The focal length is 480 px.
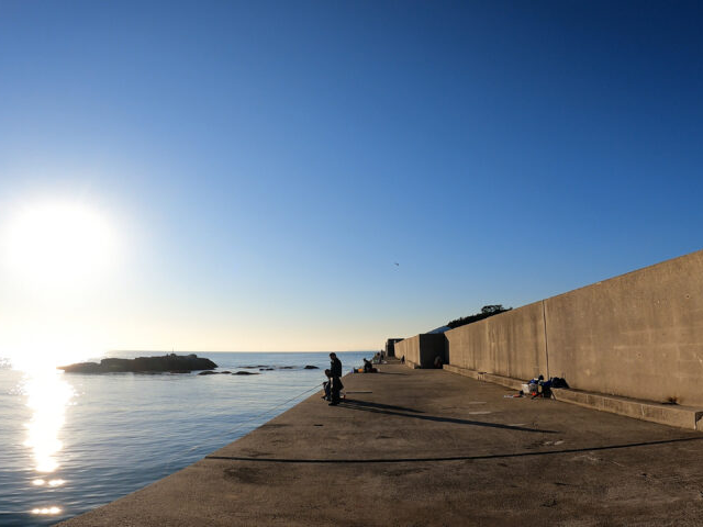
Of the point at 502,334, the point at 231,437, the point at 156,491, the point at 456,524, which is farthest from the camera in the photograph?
the point at 502,334

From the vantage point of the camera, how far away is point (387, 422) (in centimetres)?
856

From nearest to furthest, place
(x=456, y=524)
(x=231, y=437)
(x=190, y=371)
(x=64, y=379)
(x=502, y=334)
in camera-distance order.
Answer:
1. (x=456, y=524)
2. (x=231, y=437)
3. (x=502, y=334)
4. (x=64, y=379)
5. (x=190, y=371)

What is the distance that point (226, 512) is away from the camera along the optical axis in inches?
147

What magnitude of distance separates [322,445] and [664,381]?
220 inches

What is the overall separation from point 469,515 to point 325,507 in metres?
1.11

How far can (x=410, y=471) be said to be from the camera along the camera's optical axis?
4857 mm

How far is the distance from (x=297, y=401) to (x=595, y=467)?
20.3 meters

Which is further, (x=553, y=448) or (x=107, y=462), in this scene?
(x=107, y=462)

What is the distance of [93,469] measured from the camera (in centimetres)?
1113

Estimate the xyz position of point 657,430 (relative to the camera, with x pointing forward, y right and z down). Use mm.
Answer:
(6277, 4150, 2273)

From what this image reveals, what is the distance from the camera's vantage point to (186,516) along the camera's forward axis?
366 cm

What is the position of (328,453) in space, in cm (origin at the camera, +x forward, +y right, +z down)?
(593, -27, 236)

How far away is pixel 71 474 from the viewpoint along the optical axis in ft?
35.1

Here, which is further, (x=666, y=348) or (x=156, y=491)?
(x=666, y=348)

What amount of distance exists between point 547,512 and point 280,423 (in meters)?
6.15

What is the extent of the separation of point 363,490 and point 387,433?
3216mm

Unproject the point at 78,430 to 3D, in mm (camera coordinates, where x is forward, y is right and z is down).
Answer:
(18214, -10046, 6195)

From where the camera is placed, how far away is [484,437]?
6.58 m

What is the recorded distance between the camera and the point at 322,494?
163 inches

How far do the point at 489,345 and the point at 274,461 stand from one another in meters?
15.6

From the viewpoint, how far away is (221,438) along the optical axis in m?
14.2
